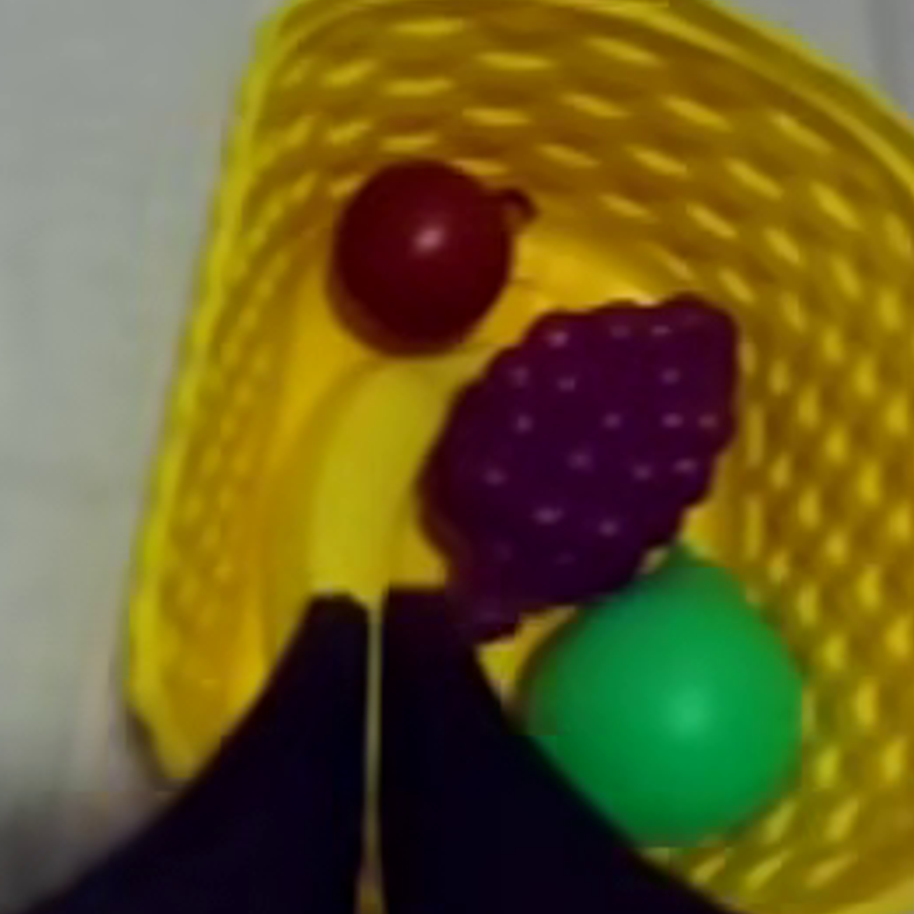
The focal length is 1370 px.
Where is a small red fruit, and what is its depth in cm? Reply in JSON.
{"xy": [418, 250], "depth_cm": 33.7}
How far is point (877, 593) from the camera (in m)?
0.312
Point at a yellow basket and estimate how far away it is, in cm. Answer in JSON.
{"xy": [614, 5], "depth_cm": 31.5}
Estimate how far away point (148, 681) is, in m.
0.214
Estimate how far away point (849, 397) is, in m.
0.339
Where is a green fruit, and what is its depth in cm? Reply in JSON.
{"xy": [667, 698], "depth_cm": 28.4}
